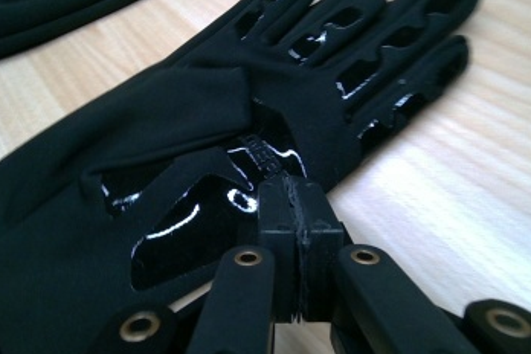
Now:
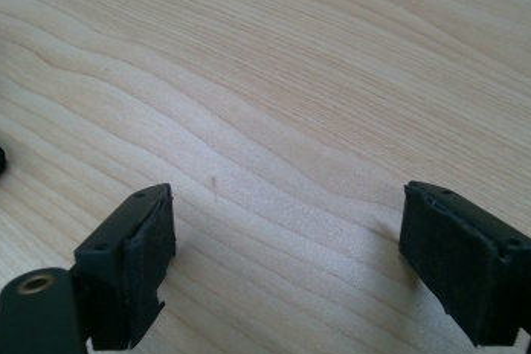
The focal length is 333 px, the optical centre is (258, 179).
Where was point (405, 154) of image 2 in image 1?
out of view
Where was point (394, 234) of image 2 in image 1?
out of view
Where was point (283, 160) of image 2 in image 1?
[530, 37]
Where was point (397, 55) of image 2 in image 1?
out of view
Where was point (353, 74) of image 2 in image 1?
out of view
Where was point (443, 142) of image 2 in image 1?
out of view
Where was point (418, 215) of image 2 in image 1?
on the gripper
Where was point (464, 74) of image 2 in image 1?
out of view
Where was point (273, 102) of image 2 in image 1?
out of view
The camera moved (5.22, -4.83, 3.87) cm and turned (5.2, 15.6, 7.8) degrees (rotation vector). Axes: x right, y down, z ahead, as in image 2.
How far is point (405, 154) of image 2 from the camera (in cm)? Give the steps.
Match in image 1: out of view, so can't triangulate
Estimated depth ≈ 12.3 cm
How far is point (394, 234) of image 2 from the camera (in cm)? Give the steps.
Match in image 1: out of view, so can't triangulate
Estimated depth ≈ 10.8 cm
